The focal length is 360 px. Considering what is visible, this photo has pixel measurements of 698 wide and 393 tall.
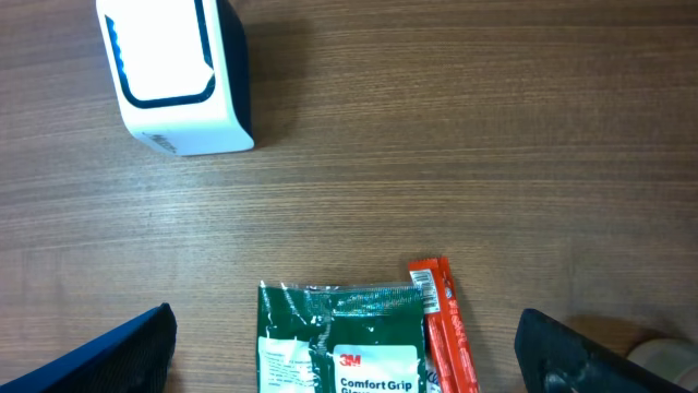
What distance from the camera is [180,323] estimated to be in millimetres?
306

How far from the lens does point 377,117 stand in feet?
0.977

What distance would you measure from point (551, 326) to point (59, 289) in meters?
0.401

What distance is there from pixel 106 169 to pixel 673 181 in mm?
475

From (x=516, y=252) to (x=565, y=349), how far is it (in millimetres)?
218

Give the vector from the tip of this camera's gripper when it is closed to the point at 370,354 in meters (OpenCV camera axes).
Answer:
(0.018, 0.078, 0.156)

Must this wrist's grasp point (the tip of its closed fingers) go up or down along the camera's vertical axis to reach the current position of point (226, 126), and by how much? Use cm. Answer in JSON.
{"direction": "up", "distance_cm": 8.6}

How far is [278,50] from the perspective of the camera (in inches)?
12.40

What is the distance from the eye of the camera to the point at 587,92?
0.277m

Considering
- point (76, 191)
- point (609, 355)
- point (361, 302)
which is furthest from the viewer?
point (76, 191)

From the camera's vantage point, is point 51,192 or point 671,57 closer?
point 671,57

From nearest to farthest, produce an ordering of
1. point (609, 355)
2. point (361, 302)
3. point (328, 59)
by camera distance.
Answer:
point (609, 355) → point (361, 302) → point (328, 59)

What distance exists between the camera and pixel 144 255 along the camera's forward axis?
31.6 centimetres

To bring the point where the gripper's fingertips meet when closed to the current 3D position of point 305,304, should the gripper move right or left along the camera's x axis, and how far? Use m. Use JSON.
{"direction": "left", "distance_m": 0.031}

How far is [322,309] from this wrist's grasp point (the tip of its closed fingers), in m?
0.186

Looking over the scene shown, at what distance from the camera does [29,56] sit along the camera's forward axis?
351 millimetres

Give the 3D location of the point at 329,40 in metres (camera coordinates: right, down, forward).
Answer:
(-0.014, -0.135, 0.309)

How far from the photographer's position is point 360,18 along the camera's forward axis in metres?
0.307

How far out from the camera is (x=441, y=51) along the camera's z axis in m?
0.295

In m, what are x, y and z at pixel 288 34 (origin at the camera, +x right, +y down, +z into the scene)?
(-0.051, -0.144, 0.315)

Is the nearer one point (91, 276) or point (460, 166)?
point (460, 166)

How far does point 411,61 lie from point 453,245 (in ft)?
0.511

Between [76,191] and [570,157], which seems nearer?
[570,157]

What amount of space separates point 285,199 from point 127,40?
16.1 cm

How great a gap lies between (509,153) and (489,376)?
0.173 metres

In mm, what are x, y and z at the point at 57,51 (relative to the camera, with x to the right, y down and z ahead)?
(-286, -142, 348)

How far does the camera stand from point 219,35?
0.240 metres
